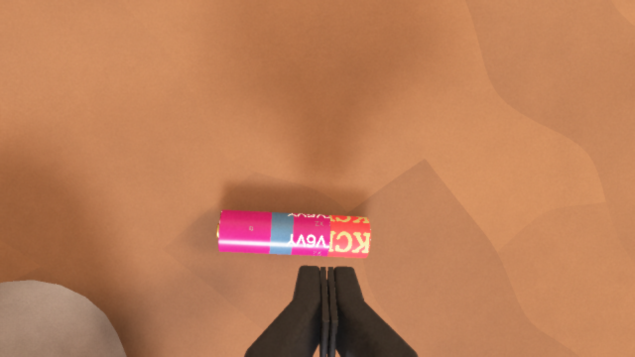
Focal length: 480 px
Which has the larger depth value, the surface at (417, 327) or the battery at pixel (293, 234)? The surface at (417, 327) is further away.
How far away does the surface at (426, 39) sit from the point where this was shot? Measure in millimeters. 201 mm.
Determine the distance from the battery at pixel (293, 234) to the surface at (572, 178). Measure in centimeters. Estimated: 13.5 cm.
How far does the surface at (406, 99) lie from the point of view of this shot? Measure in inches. 8.2 in or so.
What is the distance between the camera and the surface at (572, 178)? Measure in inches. Roughly 8.9 in from the viewpoint.
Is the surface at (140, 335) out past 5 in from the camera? Yes.
